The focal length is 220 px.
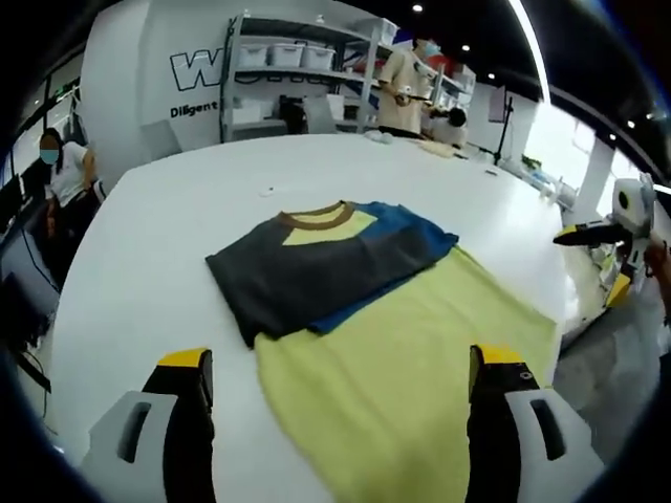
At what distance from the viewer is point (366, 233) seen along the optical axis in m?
0.34

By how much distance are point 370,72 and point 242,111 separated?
4.755 ft

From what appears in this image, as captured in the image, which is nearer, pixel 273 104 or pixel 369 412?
pixel 369 412

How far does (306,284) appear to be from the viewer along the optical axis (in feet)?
0.79

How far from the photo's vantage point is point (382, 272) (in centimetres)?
27.2

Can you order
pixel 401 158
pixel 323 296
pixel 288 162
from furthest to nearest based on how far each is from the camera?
pixel 401 158
pixel 288 162
pixel 323 296

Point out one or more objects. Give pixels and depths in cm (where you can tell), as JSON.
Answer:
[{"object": "seated person", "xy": [62, 173]}, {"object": "white table", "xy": [158, 242], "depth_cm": 26.7}, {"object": "small white scrap", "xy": [267, 192], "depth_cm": 42.3}]

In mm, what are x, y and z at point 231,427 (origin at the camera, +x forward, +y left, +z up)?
(119, 87, -139)

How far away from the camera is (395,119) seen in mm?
1270

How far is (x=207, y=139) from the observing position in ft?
6.13

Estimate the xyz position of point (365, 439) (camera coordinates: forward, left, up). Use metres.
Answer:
(0.128, -0.019, -0.148)

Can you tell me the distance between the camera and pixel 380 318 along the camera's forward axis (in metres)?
0.23

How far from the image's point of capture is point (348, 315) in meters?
0.22

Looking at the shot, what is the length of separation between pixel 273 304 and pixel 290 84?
2826 millimetres

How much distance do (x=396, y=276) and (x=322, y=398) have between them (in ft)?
0.56

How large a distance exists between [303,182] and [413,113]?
1.27 meters

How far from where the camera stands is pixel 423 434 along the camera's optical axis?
0.13 metres

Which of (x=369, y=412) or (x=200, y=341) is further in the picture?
(x=200, y=341)
